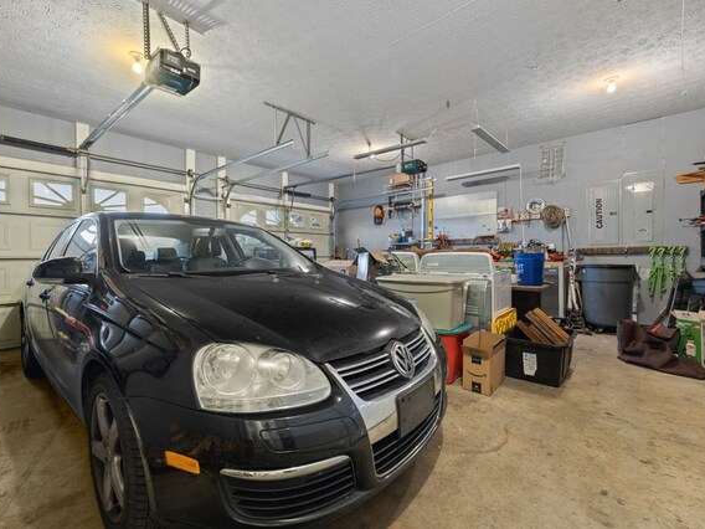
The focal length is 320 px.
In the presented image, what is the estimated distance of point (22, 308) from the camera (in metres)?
2.82

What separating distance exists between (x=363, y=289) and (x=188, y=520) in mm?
1130

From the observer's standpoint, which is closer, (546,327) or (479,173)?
(546,327)

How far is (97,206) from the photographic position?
4736 mm

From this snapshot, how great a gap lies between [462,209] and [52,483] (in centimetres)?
680

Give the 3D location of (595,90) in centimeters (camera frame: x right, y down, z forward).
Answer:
(291, -210, 401)

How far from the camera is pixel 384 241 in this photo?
8161 millimetres

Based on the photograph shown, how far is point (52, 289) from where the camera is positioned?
1.78 meters

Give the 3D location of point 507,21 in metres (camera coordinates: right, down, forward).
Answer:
(1.29, -2.04, 2.77)

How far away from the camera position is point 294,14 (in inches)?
102

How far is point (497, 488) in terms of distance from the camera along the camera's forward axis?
59.2 inches

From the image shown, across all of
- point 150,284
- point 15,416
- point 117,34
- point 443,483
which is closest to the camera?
point 150,284

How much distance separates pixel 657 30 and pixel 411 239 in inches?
192

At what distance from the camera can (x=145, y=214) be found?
1746 mm

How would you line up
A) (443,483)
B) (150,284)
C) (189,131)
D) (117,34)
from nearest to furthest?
(150,284) < (443,483) < (117,34) < (189,131)

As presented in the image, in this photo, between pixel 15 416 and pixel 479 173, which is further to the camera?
pixel 479 173

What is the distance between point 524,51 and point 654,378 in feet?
10.6

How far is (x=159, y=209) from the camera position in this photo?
17.9 ft

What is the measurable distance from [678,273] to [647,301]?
546 mm

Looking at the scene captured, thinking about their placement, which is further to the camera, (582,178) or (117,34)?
(582,178)

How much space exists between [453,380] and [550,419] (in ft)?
2.54

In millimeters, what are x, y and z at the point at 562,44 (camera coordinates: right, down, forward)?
(1958, -2059, 3095)

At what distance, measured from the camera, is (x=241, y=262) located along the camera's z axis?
6.11 ft
